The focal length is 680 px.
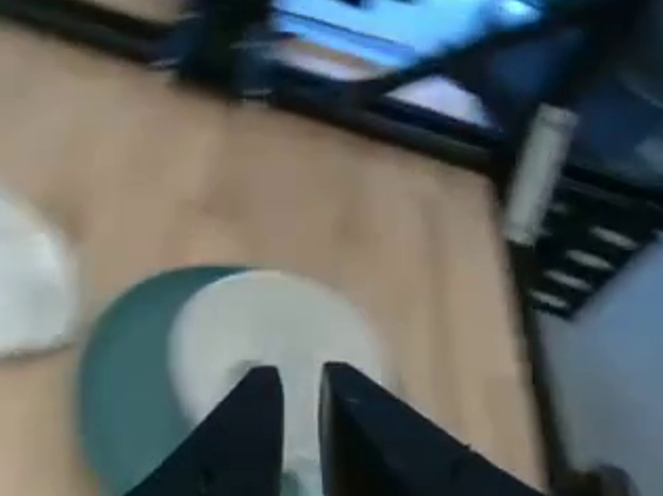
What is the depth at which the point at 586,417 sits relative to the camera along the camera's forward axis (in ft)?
5.487

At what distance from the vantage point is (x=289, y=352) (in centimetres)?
53.2

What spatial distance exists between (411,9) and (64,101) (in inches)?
21.35

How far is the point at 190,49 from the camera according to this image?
757mm

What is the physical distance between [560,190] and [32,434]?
2.226ft

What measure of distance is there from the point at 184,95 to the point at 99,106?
0.102 metres

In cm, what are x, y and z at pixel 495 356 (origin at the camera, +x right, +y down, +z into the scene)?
(15.0, 10.2, 66.0)

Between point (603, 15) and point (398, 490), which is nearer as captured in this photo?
point (398, 490)

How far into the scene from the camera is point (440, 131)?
0.868 metres

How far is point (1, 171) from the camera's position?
58.3cm

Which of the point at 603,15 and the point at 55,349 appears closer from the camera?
the point at 55,349

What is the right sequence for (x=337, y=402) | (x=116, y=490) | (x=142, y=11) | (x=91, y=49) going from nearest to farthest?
1. (x=337, y=402)
2. (x=116, y=490)
3. (x=91, y=49)
4. (x=142, y=11)

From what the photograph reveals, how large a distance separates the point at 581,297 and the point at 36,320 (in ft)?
2.465

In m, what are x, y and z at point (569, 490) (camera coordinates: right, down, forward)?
(0.182, 0.190, 0.550)

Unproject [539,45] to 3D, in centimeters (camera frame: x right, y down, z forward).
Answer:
(22.2, -22.0, 78.9)

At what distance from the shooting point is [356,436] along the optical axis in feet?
0.268

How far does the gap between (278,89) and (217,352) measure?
0.403 meters

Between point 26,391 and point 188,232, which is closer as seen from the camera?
point 26,391

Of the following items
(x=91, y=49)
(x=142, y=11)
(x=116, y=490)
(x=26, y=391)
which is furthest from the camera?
(x=142, y=11)

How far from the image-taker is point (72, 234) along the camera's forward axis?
56.7cm

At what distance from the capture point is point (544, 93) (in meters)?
0.796

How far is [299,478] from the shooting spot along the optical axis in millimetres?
442

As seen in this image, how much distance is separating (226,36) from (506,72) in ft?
1.104
